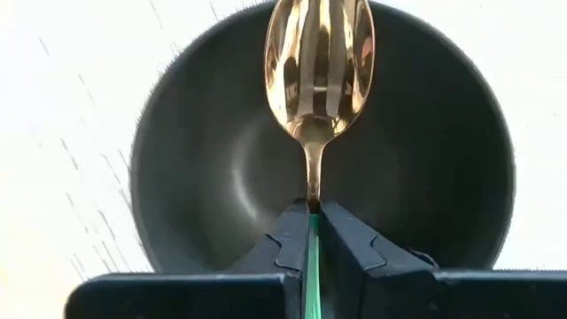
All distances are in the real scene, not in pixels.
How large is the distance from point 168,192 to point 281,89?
7.6 centimetres

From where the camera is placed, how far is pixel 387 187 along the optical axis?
16.5 centimetres

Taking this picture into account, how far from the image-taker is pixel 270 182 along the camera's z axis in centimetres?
17.6

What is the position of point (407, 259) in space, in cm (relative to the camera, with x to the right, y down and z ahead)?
(2.6, 2.2, 6.3)

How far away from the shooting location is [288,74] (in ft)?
0.312

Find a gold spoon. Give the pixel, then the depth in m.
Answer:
(320, 61), 0.093 m

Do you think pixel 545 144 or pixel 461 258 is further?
pixel 545 144

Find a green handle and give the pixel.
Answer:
[312, 265]

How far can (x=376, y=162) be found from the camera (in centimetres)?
16.9

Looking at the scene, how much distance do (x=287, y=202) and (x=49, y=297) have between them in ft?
0.650

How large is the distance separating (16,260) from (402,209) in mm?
274

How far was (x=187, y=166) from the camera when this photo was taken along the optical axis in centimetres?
14.4

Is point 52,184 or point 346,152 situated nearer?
point 346,152

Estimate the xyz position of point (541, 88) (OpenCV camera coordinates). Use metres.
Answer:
(0.153, -0.043, 0.172)

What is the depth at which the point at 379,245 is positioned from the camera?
0.227 ft

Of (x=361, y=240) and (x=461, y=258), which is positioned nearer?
(x=361, y=240)

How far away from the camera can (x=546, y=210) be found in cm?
18.1

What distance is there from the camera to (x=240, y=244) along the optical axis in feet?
0.531

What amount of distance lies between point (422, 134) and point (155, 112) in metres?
0.125
